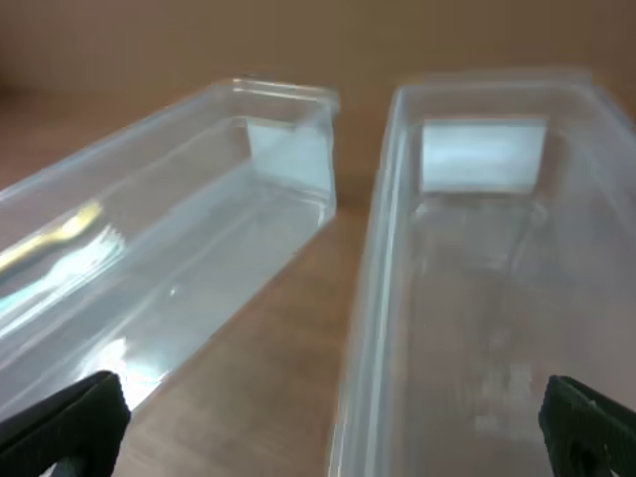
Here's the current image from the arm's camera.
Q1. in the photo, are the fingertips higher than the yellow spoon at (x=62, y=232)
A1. no

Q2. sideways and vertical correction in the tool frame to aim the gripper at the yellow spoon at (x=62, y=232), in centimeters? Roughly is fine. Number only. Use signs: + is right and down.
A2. -24, 8

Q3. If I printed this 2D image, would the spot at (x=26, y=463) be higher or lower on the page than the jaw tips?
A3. lower

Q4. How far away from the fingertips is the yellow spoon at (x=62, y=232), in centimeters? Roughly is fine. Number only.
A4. 37

